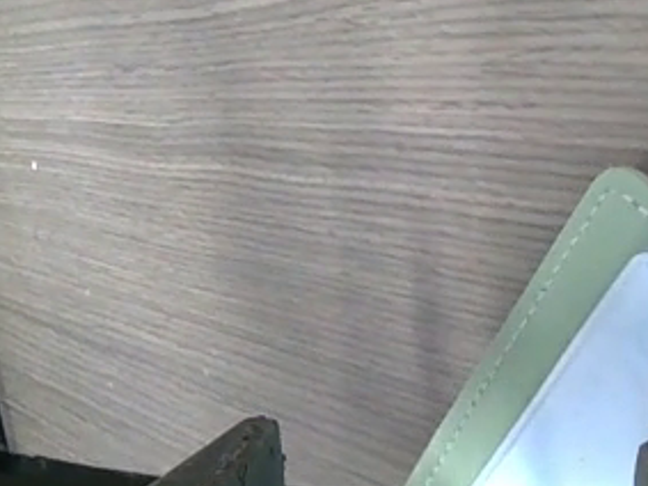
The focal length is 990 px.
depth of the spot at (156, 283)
It's about 28.9 cm away.
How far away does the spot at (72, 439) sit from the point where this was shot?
36.5 cm from the camera.
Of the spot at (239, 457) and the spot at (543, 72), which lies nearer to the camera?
The spot at (239, 457) is nearer.
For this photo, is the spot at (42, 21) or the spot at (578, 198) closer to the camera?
The spot at (578, 198) is the nearer one.
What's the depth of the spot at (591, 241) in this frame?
Close to 14.9 cm.
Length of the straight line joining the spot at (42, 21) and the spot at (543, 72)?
Just about 19.1 cm.
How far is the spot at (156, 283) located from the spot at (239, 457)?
The distance is about 16.4 cm.
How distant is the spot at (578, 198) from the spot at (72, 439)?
~25.4 cm
